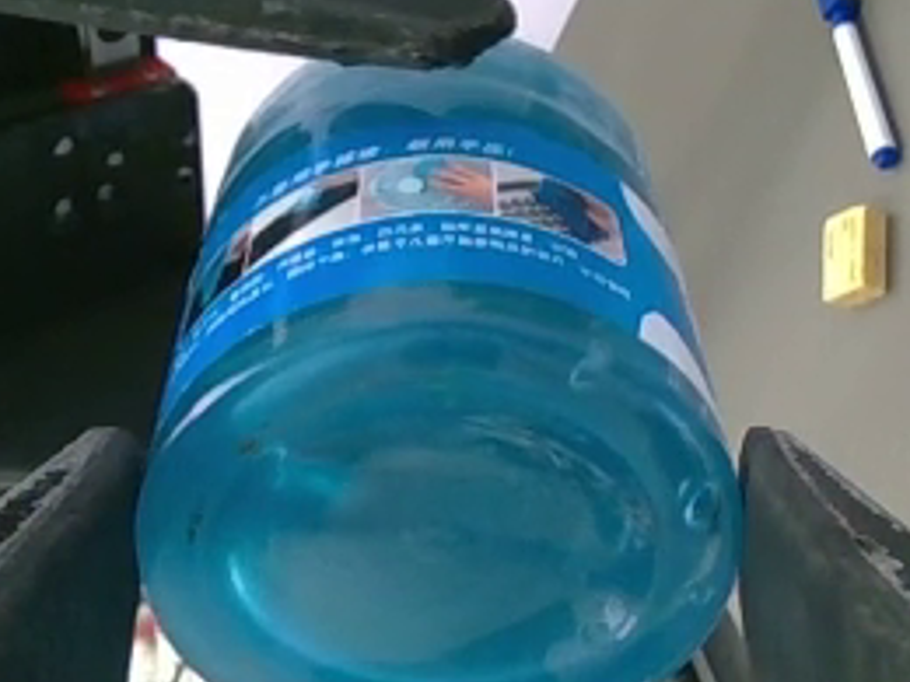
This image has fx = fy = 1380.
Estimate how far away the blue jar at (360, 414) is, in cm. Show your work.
True size: about 5.4 cm
Endpoints: (158, 440), (700, 373)
Size in pixels = sqrt((700 - 158)^2 + (440 - 373)^2) = 546 px
Depth = focal length * true size / size in pixels = 1380 * 5.4 / 546 = 13.6 cm
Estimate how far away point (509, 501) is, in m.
0.13
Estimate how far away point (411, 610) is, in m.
0.14
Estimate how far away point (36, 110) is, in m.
0.21
